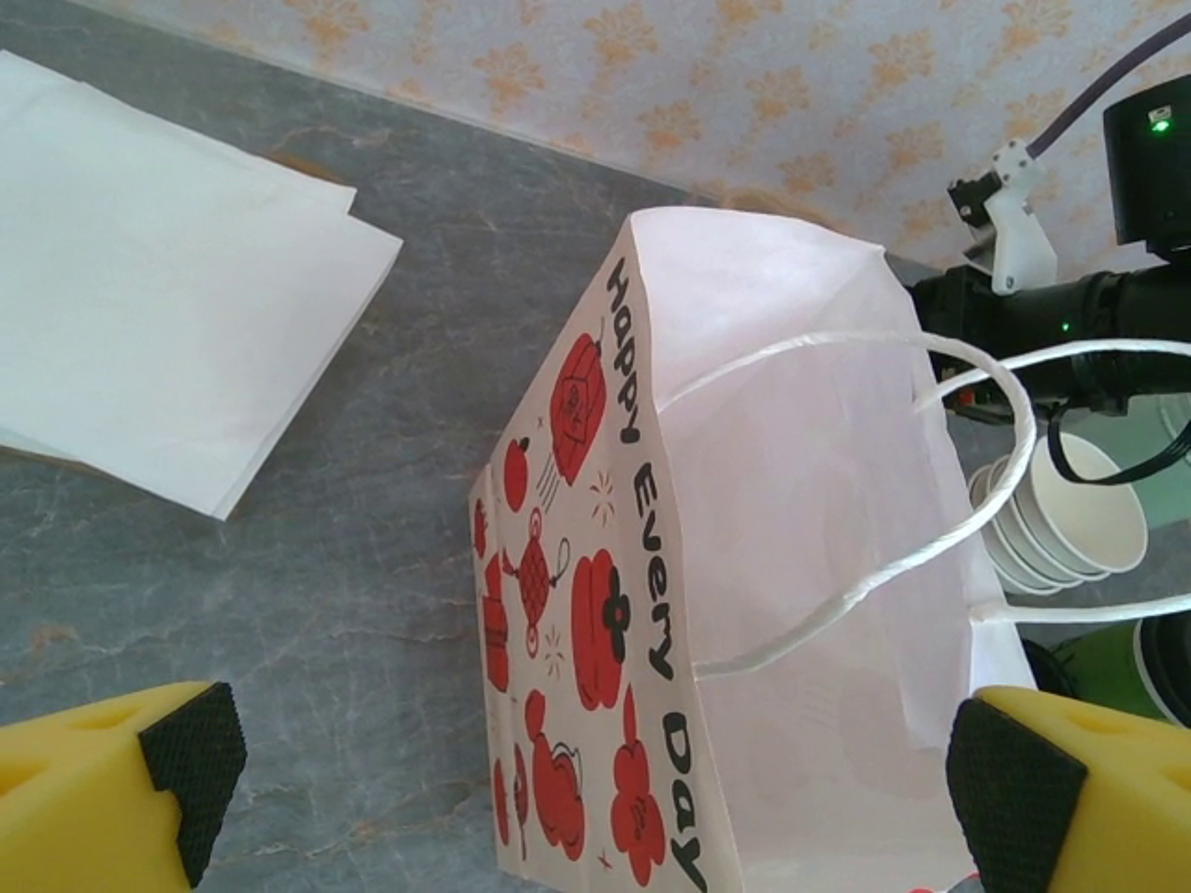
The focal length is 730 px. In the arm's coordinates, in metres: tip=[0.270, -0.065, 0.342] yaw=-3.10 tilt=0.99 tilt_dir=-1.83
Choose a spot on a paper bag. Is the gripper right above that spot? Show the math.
Paper bag: pixel (659, 531)
Going straight down, the gripper lands at: (340, 795)
Gap right in the picture: about 0.055 m
Gap up in the picture: about 0.061 m
Picture right, in the arm's axes = (cos(yaw), sin(yaw)) = (cos(-3.10), sin(-3.10)) = (-0.999, -0.042)
Picture up, in the arm's axes = (-sin(yaw), cos(yaw)) = (0.042, -0.999)
Move = gap right * picture right + gap up * picture up = 0.055 * (-0.999, -0.042) + 0.061 * (0.042, -0.999) = (-0.052, -0.063) m
New position = tip + move = (0.270, -0.065) + (-0.052, -0.063) = (0.218, -0.128) m
Length of the move = sqrt((-0.052)^2 + (-0.063)^2) = 0.082 m
Lined up (within 0.02 m)? 0.082 >= 0.02, so no
